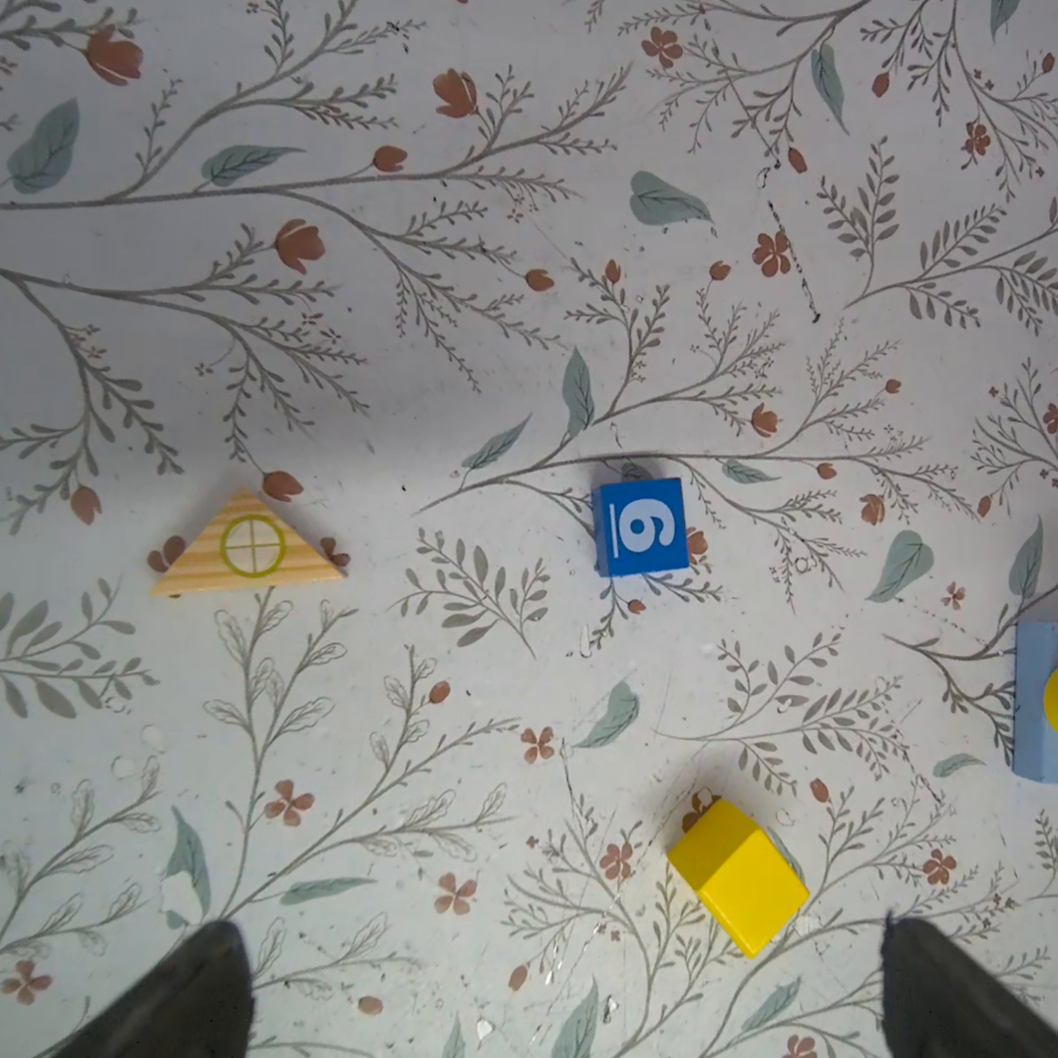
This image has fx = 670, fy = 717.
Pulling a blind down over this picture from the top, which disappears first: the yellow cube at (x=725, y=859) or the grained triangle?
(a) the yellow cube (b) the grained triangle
(b) the grained triangle

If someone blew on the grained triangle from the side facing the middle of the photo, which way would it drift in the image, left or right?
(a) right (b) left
(b) left

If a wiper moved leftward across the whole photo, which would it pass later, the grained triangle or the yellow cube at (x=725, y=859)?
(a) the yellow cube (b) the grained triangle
(b) the grained triangle

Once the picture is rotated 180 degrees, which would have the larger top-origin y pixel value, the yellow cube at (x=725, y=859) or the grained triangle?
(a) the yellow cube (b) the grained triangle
(b) the grained triangle

